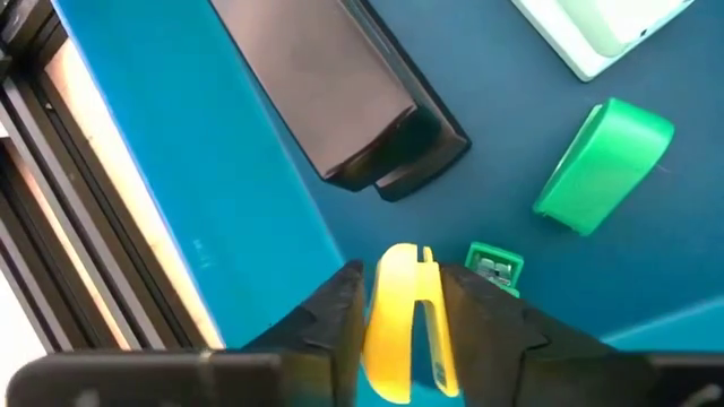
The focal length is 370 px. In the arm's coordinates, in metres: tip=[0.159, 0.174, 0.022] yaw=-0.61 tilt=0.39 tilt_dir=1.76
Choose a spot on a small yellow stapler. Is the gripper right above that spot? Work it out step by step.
Small yellow stapler: pixel (398, 317)
Spot straight below the gripper: (398, 271)
Gap right in the image: about 0.003 m
Gap up in the image: about -0.006 m
Image right, in the arm's axes = (cos(yaw), sin(yaw)) = (cos(-0.61), sin(-0.61)) = (0.820, -0.573)
Image up, in the arm's axes = (-sin(yaw), cos(yaw)) = (0.573, 0.820)
Move = gap right * image right + gap up * image up = 0.003 * (0.820, -0.573) + (-0.006) * (0.573, 0.820) = (-0.001, -0.007) m
New position = tip + move = (0.159, 0.174) + (-0.001, -0.007) = (0.158, 0.167) m
Distance to move = sqrt((-0.001)^2 + (-0.007)^2) = 0.007 m
Lined up (within 0.02 m)? 0.007 < 0.02, so yes
